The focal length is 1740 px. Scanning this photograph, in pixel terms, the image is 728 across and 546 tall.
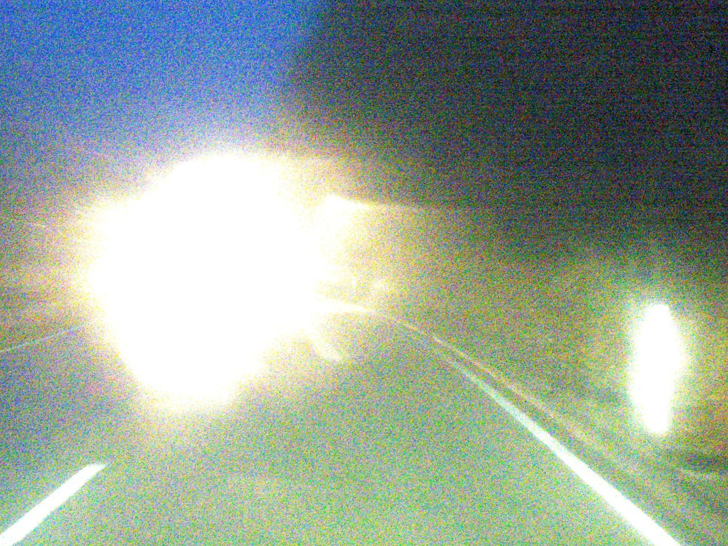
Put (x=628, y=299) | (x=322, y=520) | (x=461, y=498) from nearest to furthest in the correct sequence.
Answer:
(x=322, y=520), (x=461, y=498), (x=628, y=299)

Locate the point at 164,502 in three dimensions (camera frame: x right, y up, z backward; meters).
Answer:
(-1.23, -1.40, -10.72)

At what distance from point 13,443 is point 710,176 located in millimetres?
15803

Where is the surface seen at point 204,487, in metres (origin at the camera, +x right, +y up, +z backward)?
(-1.01, -1.35, -11.01)

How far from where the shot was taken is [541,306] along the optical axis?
36534mm

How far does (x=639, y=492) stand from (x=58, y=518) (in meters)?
3.64

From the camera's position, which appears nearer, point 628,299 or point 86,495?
point 86,495

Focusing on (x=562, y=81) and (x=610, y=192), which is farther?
(x=562, y=81)

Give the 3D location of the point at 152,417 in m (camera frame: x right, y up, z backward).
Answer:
(-1.95, -1.32, -16.08)

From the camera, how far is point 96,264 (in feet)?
169

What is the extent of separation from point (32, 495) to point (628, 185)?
922 inches

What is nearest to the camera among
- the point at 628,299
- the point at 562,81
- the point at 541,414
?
the point at 541,414

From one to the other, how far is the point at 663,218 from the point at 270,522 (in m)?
20.9

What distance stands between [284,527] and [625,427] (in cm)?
546

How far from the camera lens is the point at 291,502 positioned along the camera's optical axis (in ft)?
34.5

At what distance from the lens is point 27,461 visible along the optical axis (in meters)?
12.6

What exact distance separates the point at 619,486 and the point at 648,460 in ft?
4.86

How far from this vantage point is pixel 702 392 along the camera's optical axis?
17768mm

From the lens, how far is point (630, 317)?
26.6 metres

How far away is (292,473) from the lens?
39.6 feet

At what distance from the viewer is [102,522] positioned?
9.98 m

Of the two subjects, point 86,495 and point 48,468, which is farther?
point 48,468

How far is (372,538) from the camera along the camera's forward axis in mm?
9251
